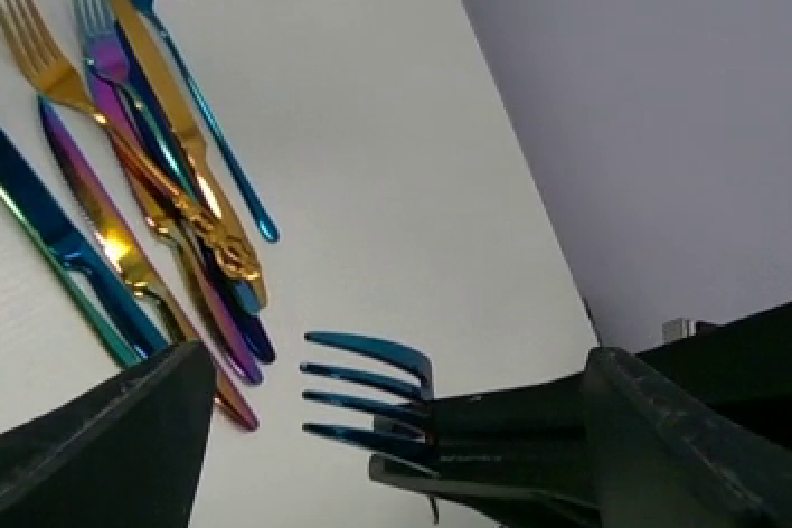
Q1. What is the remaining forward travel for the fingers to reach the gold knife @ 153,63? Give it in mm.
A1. 323 mm

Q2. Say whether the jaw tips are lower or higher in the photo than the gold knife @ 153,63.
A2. lower

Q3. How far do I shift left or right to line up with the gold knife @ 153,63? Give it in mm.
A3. 155 mm to the left

